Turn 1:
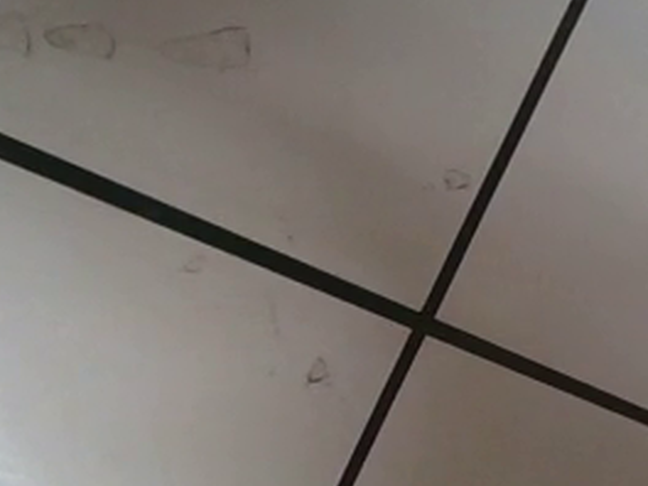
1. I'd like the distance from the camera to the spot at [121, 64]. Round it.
17 centimeters.
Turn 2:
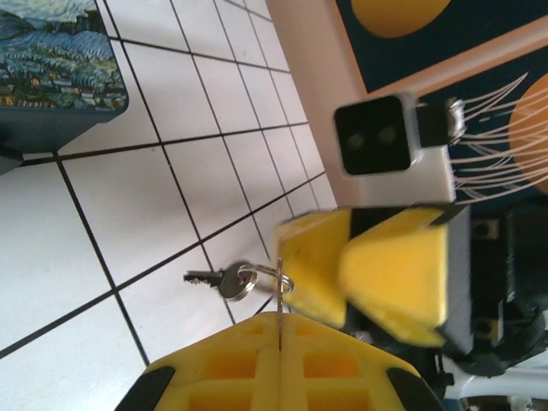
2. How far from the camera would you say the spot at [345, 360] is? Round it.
7 centimeters.
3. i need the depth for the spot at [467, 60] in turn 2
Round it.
57 centimeters.
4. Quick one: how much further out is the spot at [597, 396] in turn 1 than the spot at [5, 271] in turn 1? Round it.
6 centimeters.
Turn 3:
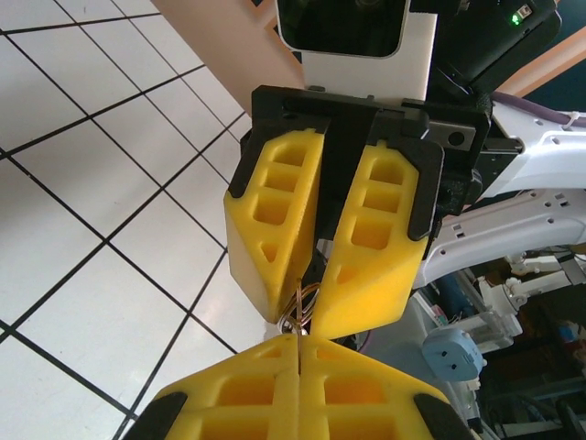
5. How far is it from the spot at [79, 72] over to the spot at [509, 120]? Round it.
41 centimeters.
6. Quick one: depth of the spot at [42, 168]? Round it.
30 centimeters.
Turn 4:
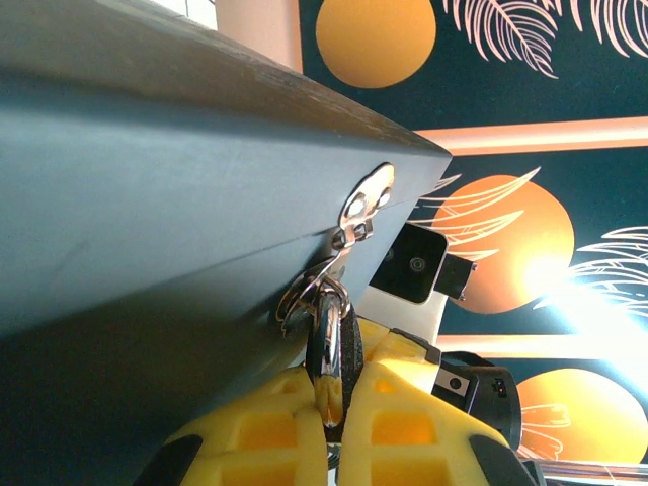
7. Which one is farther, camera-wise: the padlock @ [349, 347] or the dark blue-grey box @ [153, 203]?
The padlock.
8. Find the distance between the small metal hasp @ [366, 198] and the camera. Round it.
12 centimeters.
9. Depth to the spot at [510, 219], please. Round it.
64 centimeters.
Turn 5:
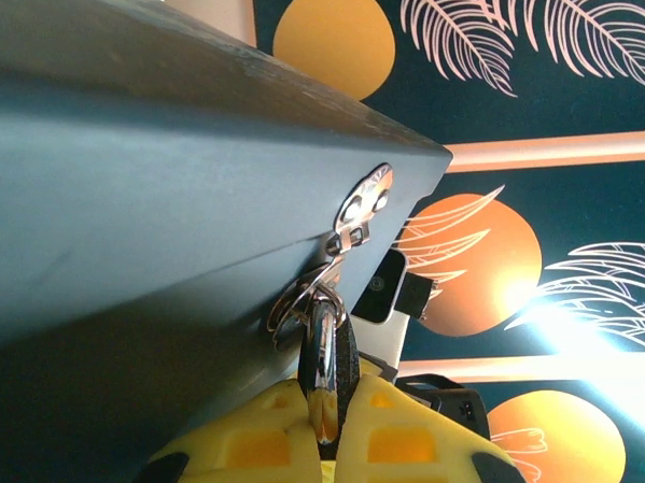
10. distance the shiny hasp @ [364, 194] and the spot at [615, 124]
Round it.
67 centimeters.
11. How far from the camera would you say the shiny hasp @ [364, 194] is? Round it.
12 centimeters.
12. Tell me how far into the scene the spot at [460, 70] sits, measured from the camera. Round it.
63 centimeters.
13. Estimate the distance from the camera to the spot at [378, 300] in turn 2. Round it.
11 centimeters.
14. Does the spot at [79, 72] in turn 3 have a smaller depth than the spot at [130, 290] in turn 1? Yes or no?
No.
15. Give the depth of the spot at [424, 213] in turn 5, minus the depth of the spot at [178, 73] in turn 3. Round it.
14 centimeters.
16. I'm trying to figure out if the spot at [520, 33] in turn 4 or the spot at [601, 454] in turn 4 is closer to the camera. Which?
The spot at [520, 33] in turn 4.
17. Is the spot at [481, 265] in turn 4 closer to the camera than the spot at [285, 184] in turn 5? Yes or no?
No.
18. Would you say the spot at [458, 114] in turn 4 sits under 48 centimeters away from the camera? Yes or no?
No.
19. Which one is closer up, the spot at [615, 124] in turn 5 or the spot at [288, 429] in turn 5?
The spot at [288, 429] in turn 5.
